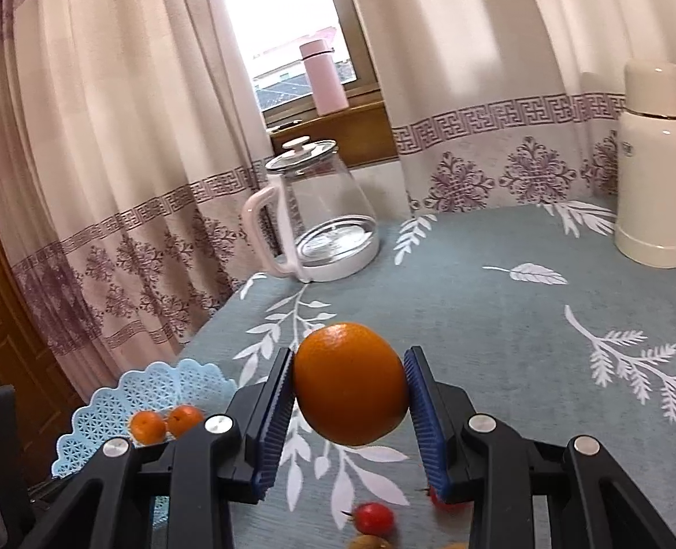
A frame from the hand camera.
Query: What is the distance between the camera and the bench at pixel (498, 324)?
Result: 13.3 inches
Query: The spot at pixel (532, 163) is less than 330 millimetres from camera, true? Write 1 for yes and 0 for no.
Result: 0
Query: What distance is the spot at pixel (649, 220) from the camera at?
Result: 11.8 inches
